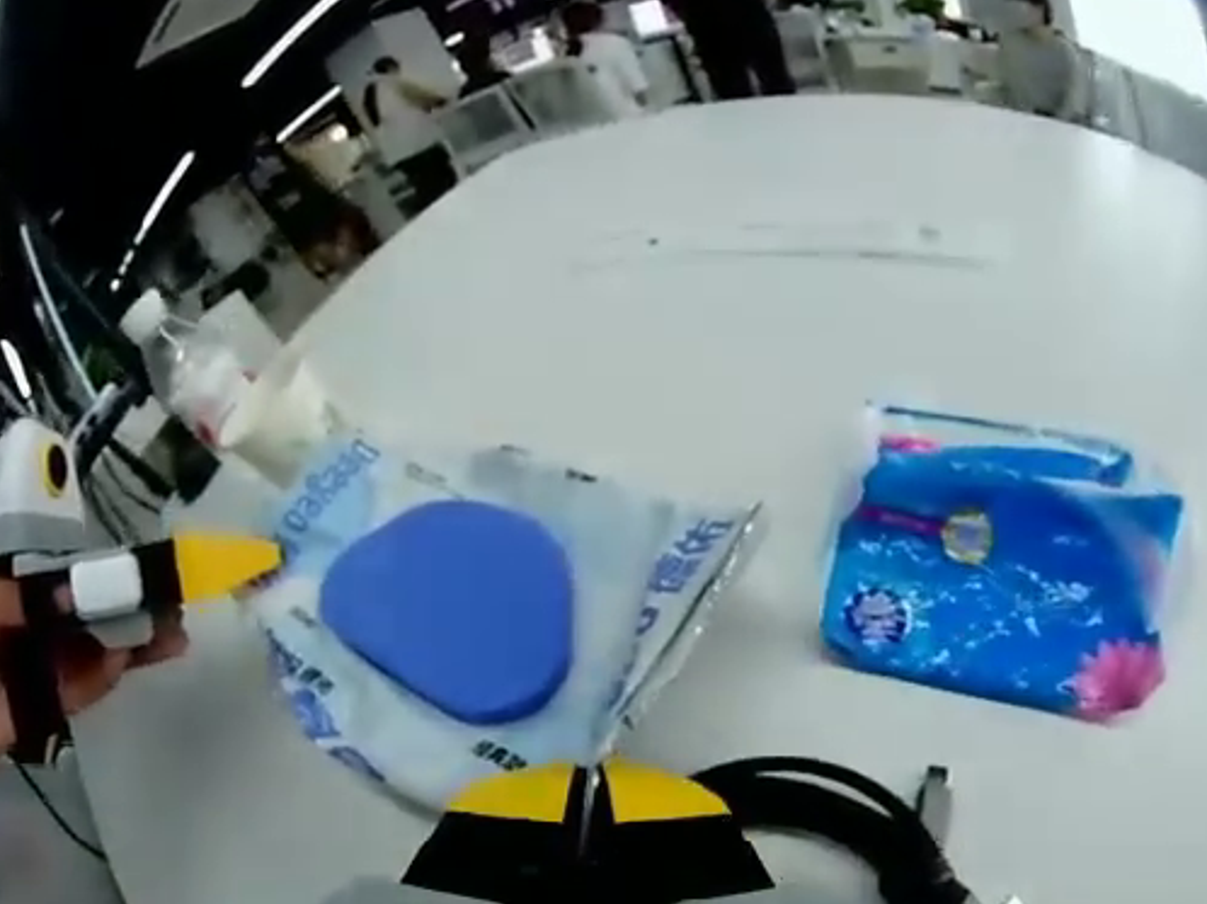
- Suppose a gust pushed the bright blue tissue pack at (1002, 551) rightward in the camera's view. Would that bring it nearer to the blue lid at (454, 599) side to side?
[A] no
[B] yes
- A
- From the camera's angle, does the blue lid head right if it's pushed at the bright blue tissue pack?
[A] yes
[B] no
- A
